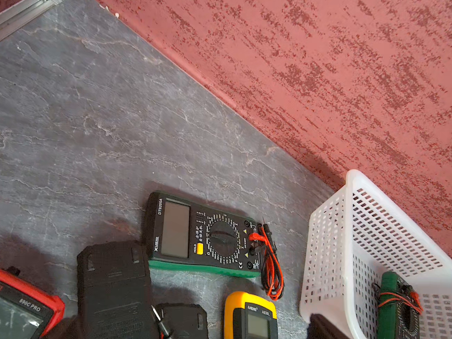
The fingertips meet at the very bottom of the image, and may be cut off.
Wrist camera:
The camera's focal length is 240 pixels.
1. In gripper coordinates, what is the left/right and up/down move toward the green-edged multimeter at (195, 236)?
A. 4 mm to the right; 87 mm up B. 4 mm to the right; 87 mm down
B
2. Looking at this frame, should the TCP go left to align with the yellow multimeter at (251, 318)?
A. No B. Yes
A
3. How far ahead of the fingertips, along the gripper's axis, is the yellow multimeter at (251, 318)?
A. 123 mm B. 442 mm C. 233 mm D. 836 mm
A
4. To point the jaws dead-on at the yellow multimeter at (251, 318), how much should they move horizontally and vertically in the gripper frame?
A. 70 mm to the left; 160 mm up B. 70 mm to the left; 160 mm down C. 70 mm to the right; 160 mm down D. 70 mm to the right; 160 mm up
C
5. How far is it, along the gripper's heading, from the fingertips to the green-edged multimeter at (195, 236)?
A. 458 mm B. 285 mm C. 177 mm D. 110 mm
C
